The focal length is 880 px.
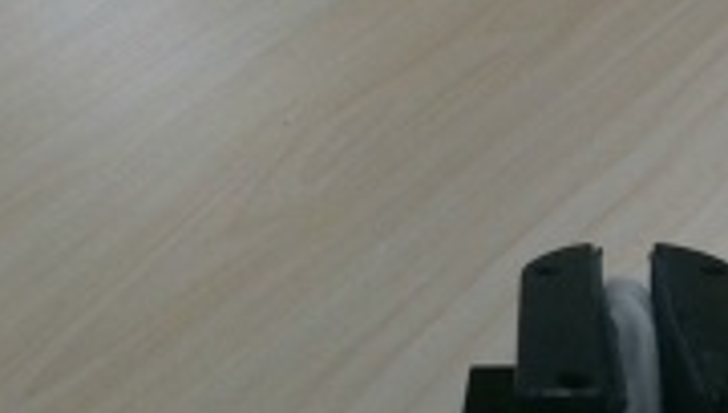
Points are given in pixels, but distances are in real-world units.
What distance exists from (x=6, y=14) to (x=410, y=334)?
205mm

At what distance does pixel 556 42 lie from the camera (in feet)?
0.907

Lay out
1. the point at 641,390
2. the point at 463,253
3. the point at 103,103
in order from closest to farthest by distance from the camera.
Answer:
the point at 641,390 → the point at 463,253 → the point at 103,103

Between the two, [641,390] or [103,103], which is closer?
[641,390]

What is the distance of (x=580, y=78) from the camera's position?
26.7cm

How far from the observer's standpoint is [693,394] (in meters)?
0.076

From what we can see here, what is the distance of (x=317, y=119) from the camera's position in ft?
0.951

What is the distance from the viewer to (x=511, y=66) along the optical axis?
27.7cm

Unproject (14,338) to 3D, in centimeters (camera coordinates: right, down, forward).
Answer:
(-10.1, 4.0, 28.5)

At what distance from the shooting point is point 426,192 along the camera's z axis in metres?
0.265

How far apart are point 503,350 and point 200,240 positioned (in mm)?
101

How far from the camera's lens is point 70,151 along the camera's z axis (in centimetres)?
31.3

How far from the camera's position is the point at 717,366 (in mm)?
75

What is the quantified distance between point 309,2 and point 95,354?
134 millimetres

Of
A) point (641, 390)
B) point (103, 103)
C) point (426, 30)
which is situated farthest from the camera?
point (103, 103)

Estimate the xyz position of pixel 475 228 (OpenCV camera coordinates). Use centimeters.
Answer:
(3.3, 0.6, 25.4)

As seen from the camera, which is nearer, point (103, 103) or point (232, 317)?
point (232, 317)

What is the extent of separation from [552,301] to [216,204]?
0.203 m

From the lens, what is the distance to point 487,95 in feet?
0.902

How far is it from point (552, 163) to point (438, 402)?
78 millimetres

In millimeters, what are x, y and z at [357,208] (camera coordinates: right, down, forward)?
(-1, 1, 270)

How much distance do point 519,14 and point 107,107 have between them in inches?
5.54
